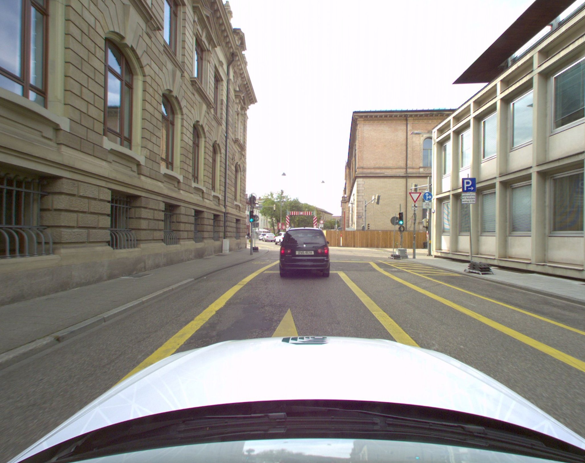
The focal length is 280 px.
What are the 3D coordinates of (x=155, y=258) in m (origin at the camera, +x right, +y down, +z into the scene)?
(-5.28, 1.04, 10.79)

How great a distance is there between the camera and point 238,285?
26.6 feet

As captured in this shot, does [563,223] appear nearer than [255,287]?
No

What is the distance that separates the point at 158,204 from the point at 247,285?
570cm

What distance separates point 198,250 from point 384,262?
1013 centimetres

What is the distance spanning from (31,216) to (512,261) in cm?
1616

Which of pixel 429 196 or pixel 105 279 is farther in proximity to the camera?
pixel 429 196

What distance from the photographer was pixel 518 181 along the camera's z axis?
11.5m

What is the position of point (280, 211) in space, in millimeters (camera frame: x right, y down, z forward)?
(-2736, -4718, 65448)

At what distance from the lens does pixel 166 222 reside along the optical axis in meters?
12.9

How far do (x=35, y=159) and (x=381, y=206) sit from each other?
36.0 m

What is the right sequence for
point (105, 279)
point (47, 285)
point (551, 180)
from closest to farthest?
point (47, 285)
point (105, 279)
point (551, 180)

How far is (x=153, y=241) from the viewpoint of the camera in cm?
1085

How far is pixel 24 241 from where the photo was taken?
659 cm

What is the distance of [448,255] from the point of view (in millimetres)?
16363

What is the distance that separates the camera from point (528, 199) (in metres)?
11.0

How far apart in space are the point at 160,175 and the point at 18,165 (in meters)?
5.70

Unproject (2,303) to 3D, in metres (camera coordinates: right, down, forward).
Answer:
(-5.41, 1.33, 5.32)

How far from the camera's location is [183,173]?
1361 cm

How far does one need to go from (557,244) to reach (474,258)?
4.30 metres

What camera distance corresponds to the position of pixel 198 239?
52.8ft

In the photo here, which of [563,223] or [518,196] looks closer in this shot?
[563,223]

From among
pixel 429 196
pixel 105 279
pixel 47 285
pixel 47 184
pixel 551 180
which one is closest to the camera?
pixel 47 285
